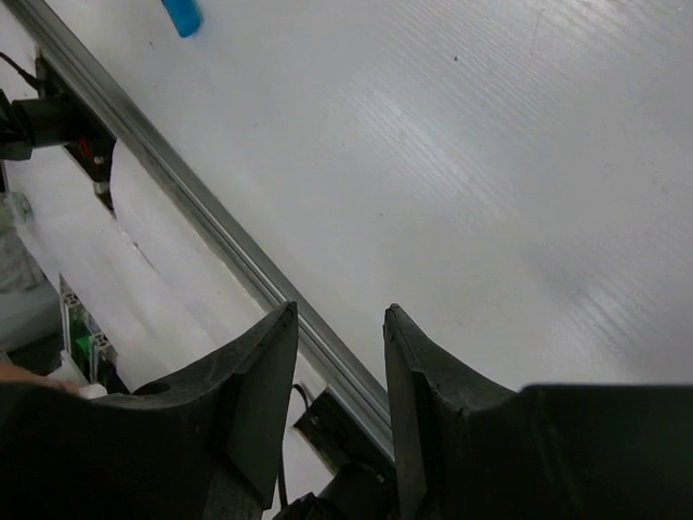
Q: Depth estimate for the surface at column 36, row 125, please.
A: The surface at column 36, row 125 appears at a camera distance of 0.535 meters.
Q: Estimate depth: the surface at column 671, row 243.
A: Looking through the camera, the surface at column 671, row 243 is about 0.216 meters away.
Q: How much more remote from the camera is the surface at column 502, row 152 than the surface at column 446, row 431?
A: The distance from the camera to the surface at column 502, row 152 minus the distance to the surface at column 446, row 431 comes out to 0.208 meters.
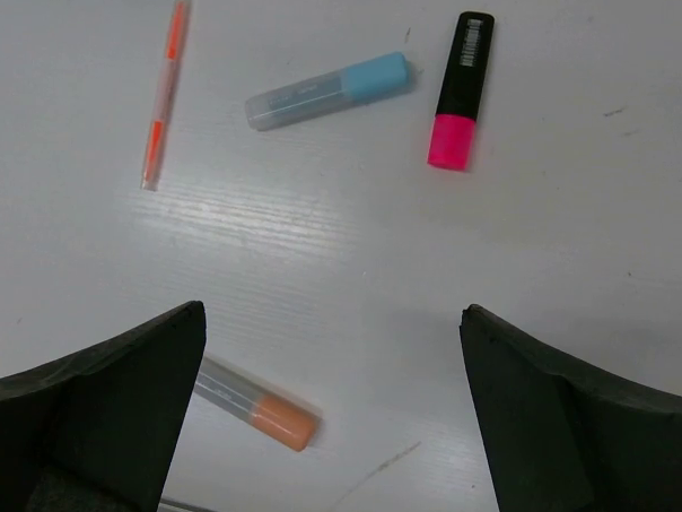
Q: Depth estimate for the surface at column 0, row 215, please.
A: The surface at column 0, row 215 appears at a camera distance of 0.367 meters.
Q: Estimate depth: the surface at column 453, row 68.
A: Looking through the camera, the surface at column 453, row 68 is about 0.292 meters away.
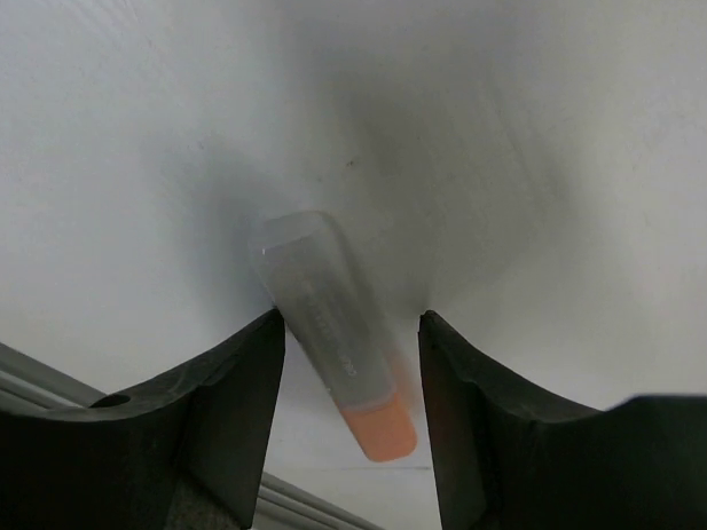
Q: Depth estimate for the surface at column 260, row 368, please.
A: The surface at column 260, row 368 appears at a camera distance of 0.116 meters.
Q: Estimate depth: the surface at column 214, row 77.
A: Looking through the camera, the surface at column 214, row 77 is about 0.097 meters away.
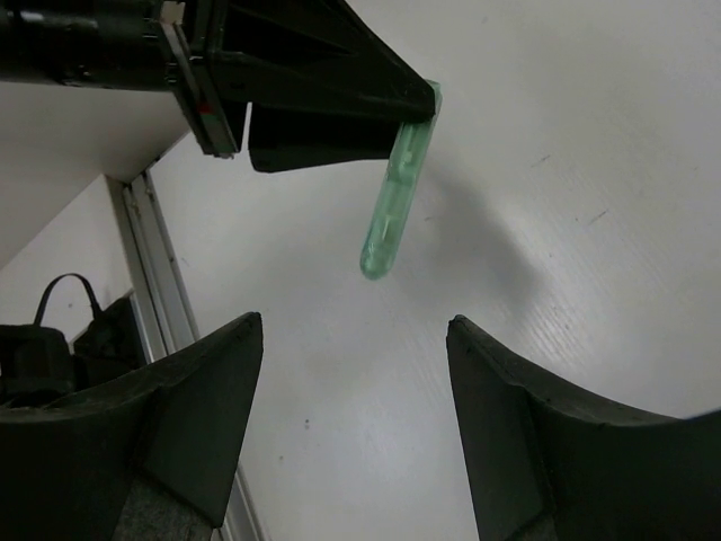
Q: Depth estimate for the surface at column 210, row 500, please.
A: The surface at column 210, row 500 appears at a camera distance of 0.103 meters.
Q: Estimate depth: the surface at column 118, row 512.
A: Looking through the camera, the surface at column 118, row 512 is about 0.069 meters away.
